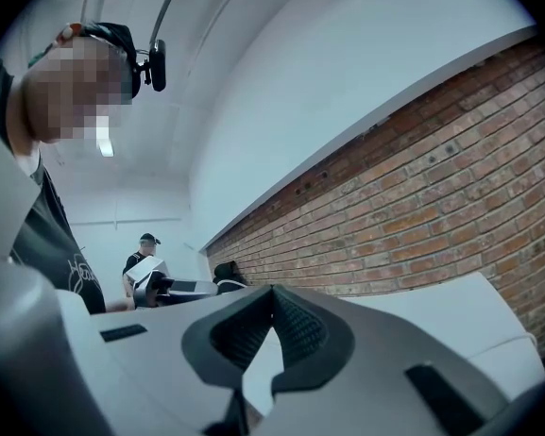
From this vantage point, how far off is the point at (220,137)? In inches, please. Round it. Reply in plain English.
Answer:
Looking through the camera, the point at (220,137) is about 55 inches away.
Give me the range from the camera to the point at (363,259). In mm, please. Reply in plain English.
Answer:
Looking through the camera, the point at (363,259) is about 572 millimeters away.
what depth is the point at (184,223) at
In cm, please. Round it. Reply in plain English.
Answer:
Seen from the camera, the point at (184,223) lies at a depth of 253 centimeters.
